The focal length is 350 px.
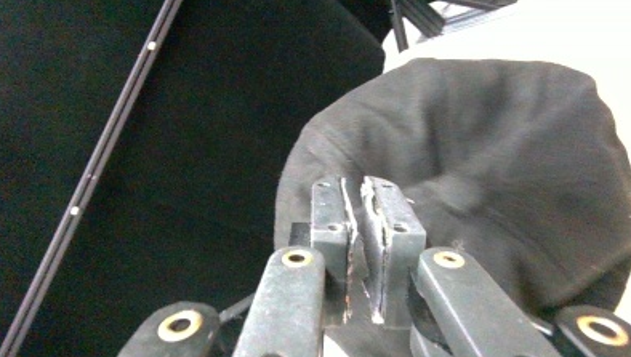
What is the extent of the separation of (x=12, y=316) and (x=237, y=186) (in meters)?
0.74

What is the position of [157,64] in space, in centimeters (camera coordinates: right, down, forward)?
(-48.5, -35.0, 107.6)

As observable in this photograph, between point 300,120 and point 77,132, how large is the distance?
2.336 feet

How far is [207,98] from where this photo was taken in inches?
45.75

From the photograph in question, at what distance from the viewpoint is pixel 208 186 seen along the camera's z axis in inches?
47.58

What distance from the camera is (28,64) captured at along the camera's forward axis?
3.039ft

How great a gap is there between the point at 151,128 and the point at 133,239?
0.36m

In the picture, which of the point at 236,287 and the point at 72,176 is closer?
the point at 72,176

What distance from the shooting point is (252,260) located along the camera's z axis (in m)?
1.33

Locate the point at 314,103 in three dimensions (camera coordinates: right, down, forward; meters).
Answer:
(-0.003, -0.291, 1.352)

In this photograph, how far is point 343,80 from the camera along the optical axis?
4.582 ft

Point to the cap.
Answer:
[495,159]

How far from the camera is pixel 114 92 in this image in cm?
102.8

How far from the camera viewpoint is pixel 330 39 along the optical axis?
1.34 metres

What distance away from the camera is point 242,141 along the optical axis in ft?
4.07

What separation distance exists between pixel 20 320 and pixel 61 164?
459 mm

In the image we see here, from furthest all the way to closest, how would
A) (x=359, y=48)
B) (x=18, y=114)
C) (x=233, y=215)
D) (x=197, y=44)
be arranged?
1. (x=359, y=48)
2. (x=233, y=215)
3. (x=197, y=44)
4. (x=18, y=114)

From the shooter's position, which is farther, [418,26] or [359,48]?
[418,26]
